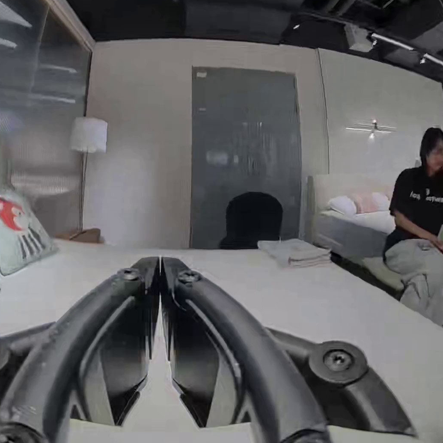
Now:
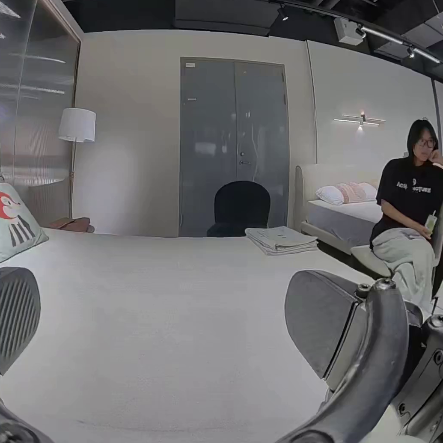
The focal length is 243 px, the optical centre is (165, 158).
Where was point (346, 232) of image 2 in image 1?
[359, 244]
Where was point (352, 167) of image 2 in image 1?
[364, 176]
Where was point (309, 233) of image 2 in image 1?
[323, 245]
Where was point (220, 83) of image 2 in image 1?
[232, 93]
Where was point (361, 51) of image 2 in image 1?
[372, 57]
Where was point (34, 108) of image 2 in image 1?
[46, 117]
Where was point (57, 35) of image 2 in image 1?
[69, 44]
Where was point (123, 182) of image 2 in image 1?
[134, 191]
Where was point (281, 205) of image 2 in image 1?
[293, 216]
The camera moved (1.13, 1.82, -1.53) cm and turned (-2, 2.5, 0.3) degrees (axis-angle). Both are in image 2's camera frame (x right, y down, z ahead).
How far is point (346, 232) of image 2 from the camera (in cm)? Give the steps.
In image 1: (359, 244)
Lens distortion: too large to triangulate
Depth by eye ≈ 182.1 cm
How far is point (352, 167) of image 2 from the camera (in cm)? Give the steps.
In image 1: (364, 176)
Lens distortion: too large to triangulate
Depth by eye ≈ 278.8 cm
